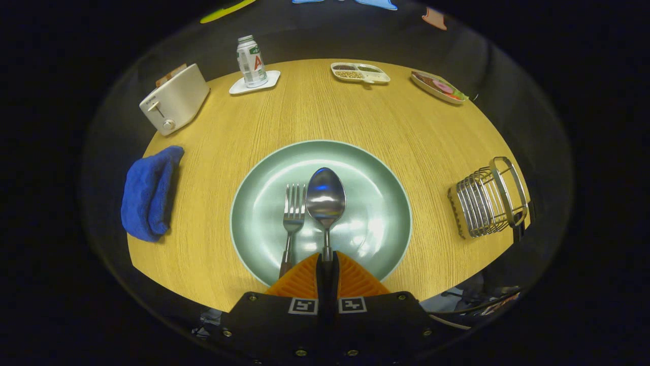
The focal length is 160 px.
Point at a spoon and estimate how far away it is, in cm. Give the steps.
Pixel: (326, 193)
Edges: (310, 214), (342, 214)
Size in pixels = 342 - 310 = 32 px
True size ~ 3.1 cm
Distance from the camera = focal length * true size / size in pixels = 160 * 3.1 / 32 = 15.5 cm
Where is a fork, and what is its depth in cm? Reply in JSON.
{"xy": [294, 199], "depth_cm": 18.3}
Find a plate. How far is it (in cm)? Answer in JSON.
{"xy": [371, 230], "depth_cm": 17.2}
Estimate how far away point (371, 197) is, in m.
0.187
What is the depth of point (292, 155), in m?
0.197
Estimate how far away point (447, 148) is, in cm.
24.6
